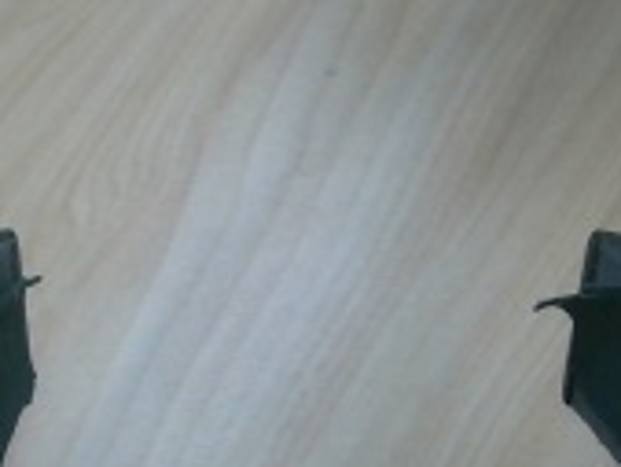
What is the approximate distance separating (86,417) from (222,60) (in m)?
0.129

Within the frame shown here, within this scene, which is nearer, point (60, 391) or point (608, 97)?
point (60, 391)

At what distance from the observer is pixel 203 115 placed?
0.261m

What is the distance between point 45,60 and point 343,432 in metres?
0.178

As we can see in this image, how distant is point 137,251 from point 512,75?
0.125 m

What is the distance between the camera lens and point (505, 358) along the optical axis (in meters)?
0.201

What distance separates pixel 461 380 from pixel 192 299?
0.077m

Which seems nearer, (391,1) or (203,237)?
(203,237)

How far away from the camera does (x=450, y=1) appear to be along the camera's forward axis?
10.70 inches

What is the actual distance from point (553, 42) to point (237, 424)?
0.496ft

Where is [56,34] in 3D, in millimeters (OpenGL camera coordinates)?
(-94, 73, -295)

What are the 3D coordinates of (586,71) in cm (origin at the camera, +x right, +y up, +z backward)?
(8.1, 4.7, -24.7)

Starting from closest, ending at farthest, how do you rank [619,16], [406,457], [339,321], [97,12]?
[406,457], [339,321], [619,16], [97,12]

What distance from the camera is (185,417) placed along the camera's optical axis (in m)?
0.204

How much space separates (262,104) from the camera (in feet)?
0.852

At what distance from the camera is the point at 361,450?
19.3 centimetres

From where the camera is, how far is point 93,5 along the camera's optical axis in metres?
0.300

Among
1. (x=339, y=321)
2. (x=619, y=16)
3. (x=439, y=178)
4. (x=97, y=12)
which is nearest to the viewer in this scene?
(x=339, y=321)

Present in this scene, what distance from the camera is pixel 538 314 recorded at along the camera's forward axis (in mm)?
206

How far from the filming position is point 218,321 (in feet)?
0.716

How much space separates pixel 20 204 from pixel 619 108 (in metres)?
0.184

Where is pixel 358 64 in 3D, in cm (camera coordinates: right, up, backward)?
(1.5, 5.4, -26.3)

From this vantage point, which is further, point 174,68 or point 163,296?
point 174,68
